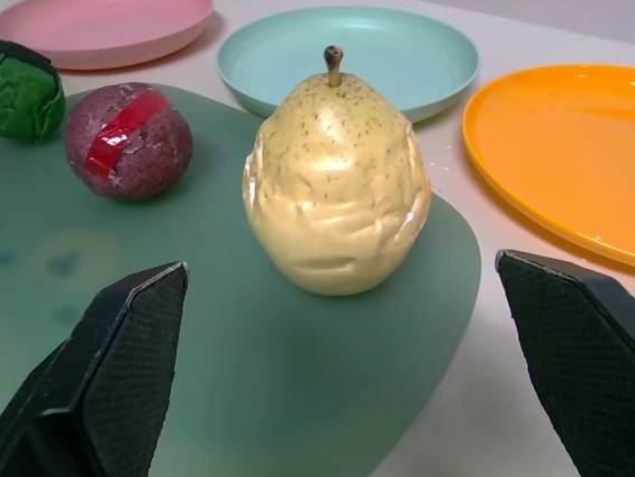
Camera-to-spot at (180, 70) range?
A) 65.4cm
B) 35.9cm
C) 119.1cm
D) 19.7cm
B)
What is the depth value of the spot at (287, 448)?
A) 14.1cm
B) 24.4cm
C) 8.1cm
A)
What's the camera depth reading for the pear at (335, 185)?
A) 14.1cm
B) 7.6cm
A)
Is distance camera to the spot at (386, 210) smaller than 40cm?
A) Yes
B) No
A)
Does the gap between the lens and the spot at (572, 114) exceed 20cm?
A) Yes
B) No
A)
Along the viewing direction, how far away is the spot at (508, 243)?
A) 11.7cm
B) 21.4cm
B)
